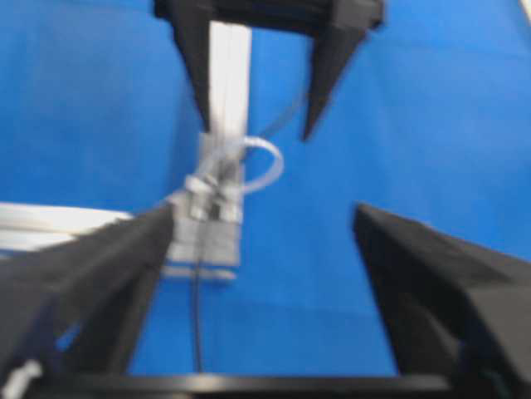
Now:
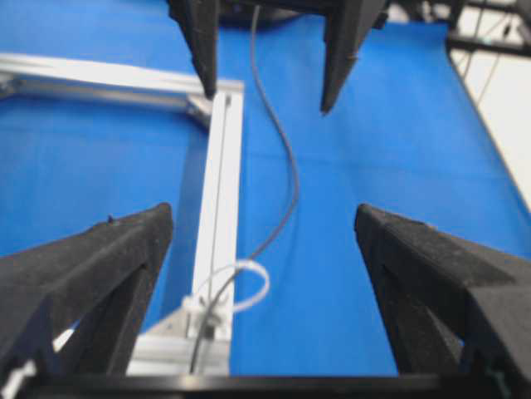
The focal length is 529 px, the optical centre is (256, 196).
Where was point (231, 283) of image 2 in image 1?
[240, 163]
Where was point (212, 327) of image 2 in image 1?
[220, 206]
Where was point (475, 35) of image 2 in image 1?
out of view
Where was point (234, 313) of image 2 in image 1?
[244, 194]
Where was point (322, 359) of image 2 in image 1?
[335, 244]
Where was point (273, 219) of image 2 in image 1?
[288, 95]
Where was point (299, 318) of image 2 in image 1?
[312, 202]
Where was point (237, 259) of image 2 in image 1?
[248, 135]
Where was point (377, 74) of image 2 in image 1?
out of view
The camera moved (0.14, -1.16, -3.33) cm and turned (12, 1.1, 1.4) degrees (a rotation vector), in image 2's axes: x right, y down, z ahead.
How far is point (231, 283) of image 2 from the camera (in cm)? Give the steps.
In image 1: (240, 163)
Lens distortion: small
Without the rotation = (240, 163) rotated by (-12, -1.1, -1.4) degrees = (230, 275)
Parallax in y = 275 - 283 = -8 px, too small to triangulate
Depth ≈ 39.3 cm
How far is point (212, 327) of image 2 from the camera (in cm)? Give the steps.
In image 1: (220, 206)
Lens distortion: small
Without the rotation = (220, 206) rotated by (-12, -1.1, -1.4) degrees = (210, 320)
Parallax in y = 320 - 327 = -7 px, too small to triangulate
Depth ≈ 36.2 cm
